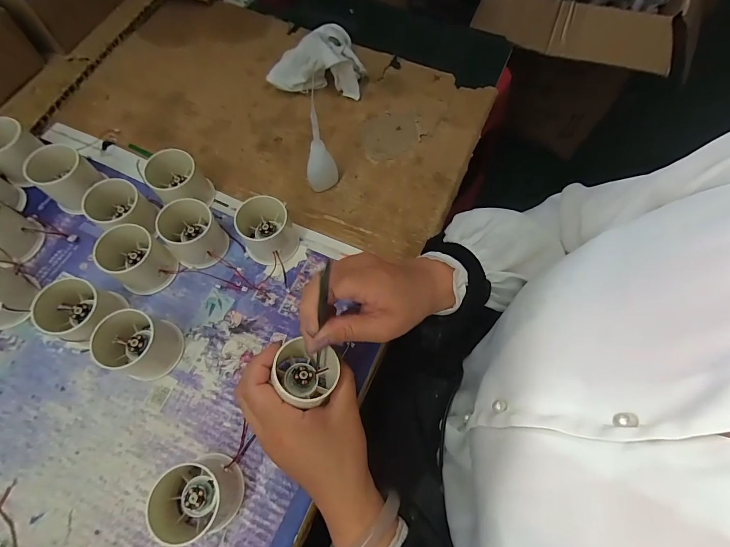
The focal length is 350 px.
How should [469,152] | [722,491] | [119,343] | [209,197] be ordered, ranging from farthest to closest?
[469,152] > [209,197] > [119,343] > [722,491]

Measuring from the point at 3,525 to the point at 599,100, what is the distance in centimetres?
167.0

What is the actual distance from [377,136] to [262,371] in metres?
0.321

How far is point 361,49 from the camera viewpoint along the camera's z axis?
0.500 m

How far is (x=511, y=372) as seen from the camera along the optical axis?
0.767ft

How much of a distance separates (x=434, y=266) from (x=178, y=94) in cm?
40.9

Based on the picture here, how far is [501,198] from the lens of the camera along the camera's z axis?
5.283 feet

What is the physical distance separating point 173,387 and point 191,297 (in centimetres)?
8.8

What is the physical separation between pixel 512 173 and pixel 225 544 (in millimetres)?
1572

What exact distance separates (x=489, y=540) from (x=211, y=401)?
0.804ft

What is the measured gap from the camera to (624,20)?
94.8cm

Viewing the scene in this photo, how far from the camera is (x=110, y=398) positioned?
321 millimetres

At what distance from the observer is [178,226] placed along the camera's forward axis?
1.205 ft

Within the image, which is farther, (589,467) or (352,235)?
(352,235)

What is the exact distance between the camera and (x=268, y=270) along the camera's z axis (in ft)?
1.218

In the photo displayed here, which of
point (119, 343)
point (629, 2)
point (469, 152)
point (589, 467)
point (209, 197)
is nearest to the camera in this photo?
point (589, 467)

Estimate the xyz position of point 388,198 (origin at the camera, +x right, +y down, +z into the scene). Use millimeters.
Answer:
(27, -87, 409)

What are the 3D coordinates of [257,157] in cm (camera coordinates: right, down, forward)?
(-13.1, -14.1, 43.0)

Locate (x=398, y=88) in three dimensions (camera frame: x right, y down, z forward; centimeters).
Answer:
(4.6, -25.1, 47.7)

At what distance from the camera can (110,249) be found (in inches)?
13.77

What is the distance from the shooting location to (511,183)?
1549 millimetres

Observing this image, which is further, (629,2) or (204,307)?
(629,2)

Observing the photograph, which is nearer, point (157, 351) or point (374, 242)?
point (157, 351)
